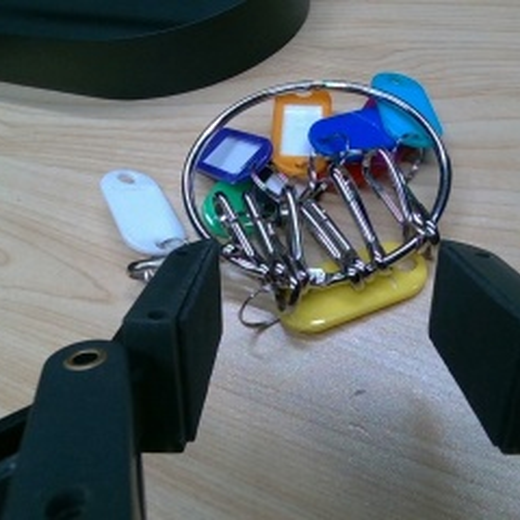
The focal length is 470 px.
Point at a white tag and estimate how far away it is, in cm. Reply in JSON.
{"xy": [146, 217], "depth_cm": 16.3}
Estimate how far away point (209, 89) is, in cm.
22.0
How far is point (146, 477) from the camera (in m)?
0.120
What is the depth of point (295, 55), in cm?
22.8
